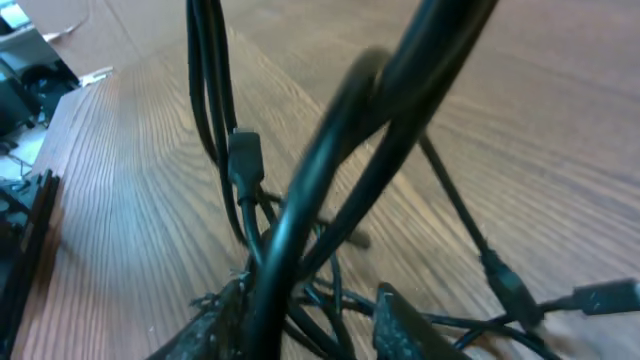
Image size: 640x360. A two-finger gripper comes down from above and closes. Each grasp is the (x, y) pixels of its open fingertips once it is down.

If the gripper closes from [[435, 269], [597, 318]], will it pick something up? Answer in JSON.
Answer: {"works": true}

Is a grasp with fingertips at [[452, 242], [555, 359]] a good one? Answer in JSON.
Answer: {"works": true}

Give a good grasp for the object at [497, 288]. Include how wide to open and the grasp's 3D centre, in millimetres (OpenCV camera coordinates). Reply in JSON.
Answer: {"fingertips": [[451, 252], [511, 248]], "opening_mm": 37, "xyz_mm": [109, 48, 215]}

